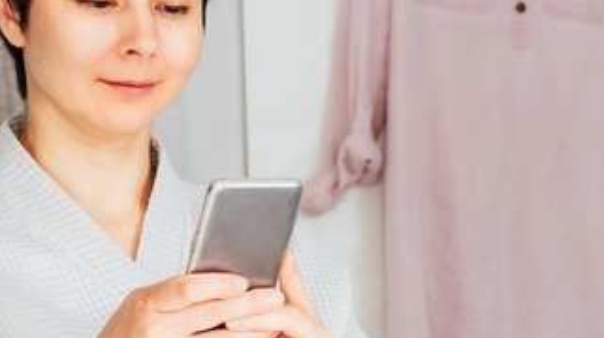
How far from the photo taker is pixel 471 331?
98.9 inches

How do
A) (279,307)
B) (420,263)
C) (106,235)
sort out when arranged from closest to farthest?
(279,307)
(106,235)
(420,263)

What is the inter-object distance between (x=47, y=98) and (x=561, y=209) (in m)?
1.53

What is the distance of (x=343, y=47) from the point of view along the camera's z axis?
8.20ft

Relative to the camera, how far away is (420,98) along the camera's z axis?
2495 mm

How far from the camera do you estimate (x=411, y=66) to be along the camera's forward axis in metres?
2.48

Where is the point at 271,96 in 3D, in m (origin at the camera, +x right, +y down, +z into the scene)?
(-0.05, -0.12, 2.46)

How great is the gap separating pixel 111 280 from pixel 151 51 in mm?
203

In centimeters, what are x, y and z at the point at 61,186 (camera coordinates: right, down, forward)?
(-20, 2, 123)

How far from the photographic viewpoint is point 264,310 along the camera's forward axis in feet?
3.34

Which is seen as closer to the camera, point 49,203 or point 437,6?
point 49,203

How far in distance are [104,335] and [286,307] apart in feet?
0.44

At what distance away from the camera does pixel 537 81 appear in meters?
2.54

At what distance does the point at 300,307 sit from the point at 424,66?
58.2 inches

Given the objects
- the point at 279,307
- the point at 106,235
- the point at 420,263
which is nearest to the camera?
the point at 279,307

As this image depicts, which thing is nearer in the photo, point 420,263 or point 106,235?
point 106,235

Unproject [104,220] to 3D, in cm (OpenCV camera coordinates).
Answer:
(-17, 4, 124)

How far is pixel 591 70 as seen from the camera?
8.44ft

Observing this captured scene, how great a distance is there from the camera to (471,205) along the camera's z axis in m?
2.51

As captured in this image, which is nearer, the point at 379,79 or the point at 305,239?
the point at 305,239

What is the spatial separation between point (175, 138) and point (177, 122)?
0.03 metres

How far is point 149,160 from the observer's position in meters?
1.31

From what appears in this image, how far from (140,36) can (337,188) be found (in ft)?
4.46
